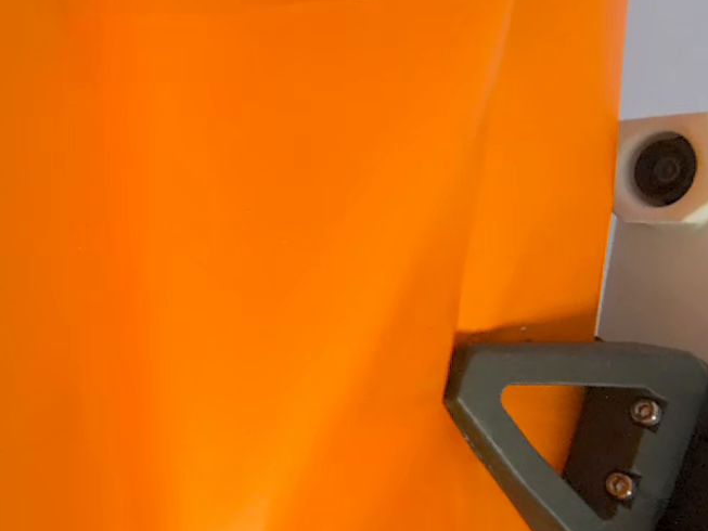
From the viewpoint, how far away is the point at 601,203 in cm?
23.1

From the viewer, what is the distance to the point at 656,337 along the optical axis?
26.3 cm

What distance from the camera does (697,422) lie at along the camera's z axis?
24.2 centimetres

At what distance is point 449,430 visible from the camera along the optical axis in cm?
19.4

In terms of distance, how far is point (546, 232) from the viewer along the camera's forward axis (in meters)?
0.217

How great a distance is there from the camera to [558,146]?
0.212 m

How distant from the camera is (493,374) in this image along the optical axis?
0.200 metres

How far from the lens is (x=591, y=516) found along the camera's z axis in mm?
220

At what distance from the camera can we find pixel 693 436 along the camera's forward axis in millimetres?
242
